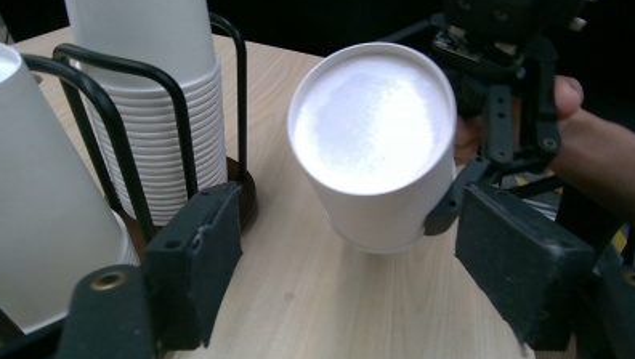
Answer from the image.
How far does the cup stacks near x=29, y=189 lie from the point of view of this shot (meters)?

0.112

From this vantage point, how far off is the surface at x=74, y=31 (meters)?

0.161

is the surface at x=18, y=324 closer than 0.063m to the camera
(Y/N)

N.

